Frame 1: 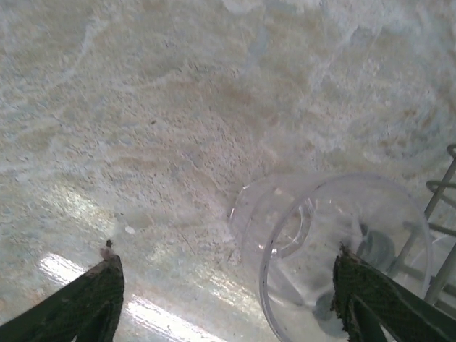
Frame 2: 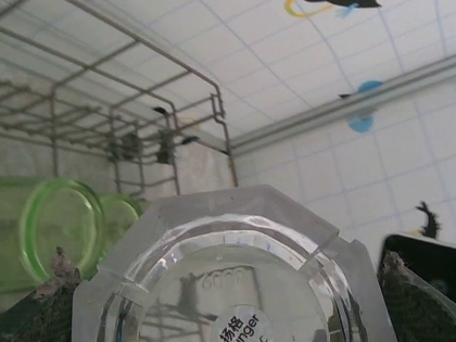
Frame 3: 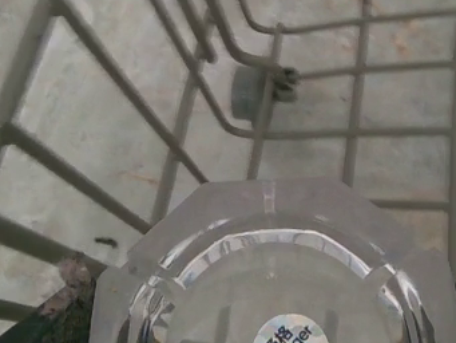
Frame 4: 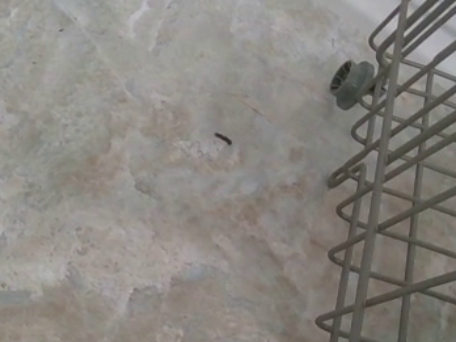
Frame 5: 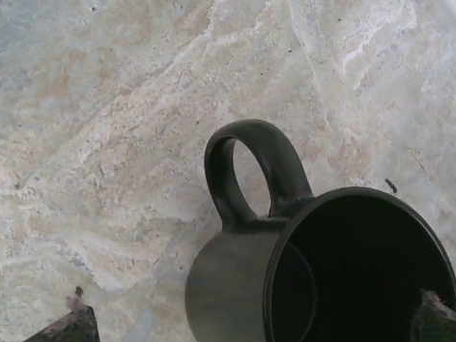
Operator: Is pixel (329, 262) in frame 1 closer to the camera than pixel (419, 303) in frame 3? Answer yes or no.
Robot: no
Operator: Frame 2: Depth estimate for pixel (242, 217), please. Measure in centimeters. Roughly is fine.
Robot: about 10 cm
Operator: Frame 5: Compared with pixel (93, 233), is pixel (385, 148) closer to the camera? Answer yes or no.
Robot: no
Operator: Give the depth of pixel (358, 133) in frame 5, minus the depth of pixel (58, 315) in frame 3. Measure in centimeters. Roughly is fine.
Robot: 18 cm
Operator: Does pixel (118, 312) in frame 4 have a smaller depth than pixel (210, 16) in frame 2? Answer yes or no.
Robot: yes
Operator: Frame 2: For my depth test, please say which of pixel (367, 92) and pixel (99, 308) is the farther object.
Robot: pixel (367, 92)
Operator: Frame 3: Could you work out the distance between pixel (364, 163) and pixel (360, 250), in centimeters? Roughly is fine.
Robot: about 16 cm
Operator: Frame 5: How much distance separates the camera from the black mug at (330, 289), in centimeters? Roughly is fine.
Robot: about 20 cm
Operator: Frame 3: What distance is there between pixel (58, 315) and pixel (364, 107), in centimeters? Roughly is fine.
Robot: about 21 cm
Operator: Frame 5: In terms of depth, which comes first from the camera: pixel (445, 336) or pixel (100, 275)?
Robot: pixel (445, 336)
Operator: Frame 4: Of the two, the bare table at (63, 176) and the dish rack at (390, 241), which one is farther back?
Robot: the dish rack
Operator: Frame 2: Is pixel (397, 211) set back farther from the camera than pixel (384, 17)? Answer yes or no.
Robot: yes
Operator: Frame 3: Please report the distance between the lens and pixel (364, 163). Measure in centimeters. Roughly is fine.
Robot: about 25 cm
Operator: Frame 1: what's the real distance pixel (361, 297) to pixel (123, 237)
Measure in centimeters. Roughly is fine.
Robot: about 15 cm
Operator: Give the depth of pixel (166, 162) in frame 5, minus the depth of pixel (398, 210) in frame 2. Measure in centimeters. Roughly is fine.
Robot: -57 cm
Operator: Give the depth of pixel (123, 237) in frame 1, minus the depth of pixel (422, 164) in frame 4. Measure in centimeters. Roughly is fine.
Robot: -20 cm
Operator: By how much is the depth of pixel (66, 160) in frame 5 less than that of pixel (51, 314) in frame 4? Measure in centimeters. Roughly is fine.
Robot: 5 cm
